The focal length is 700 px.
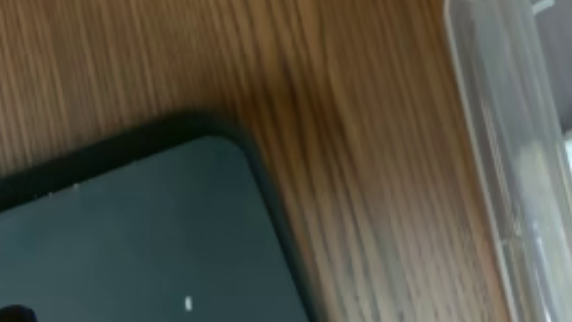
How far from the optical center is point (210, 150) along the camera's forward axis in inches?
11.48

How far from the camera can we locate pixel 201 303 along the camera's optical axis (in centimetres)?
29.4

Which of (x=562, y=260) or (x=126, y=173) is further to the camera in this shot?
(x=126, y=173)

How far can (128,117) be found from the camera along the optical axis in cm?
29.7

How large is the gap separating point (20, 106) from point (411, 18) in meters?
0.163

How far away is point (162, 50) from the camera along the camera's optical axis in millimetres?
295

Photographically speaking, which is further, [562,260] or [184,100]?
[184,100]

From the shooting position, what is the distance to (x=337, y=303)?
0.294 meters

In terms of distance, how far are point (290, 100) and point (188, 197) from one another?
56 millimetres

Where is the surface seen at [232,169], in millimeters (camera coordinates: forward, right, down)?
(292, -21, 3)

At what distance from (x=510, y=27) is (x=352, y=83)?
0.344 ft

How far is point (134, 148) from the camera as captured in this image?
290 mm

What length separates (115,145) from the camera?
28.5 centimetres

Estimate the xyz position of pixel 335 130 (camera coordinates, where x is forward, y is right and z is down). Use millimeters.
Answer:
(292, 21, -13)

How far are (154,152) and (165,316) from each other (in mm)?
66

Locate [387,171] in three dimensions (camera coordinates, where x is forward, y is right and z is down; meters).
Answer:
(0.291, 0.043, 0.004)

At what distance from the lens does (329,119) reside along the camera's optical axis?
0.292 meters

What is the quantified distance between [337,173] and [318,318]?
0.059 meters

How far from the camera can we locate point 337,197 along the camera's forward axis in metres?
0.293

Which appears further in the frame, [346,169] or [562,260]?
[346,169]

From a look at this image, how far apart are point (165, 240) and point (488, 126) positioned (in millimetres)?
140
